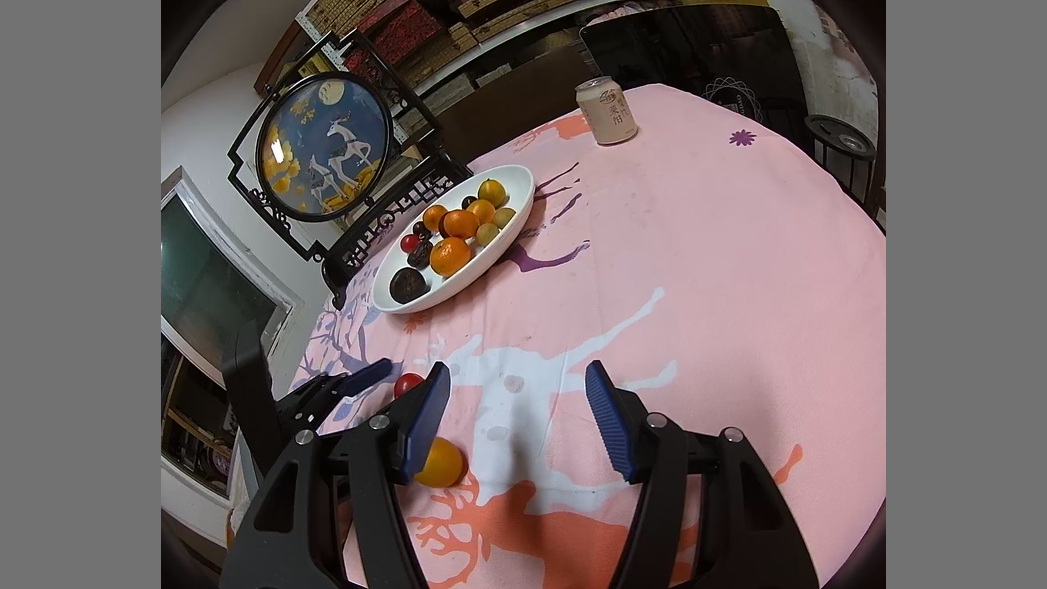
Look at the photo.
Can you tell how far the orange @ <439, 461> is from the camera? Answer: 14.5cm
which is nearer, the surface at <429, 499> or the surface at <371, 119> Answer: the surface at <429, 499>
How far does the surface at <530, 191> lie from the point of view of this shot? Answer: 27.1cm
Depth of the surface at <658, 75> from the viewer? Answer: 80.4cm
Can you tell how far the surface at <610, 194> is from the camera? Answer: 25.4cm
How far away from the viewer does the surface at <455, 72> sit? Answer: 87.5cm
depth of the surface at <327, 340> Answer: 45.0cm
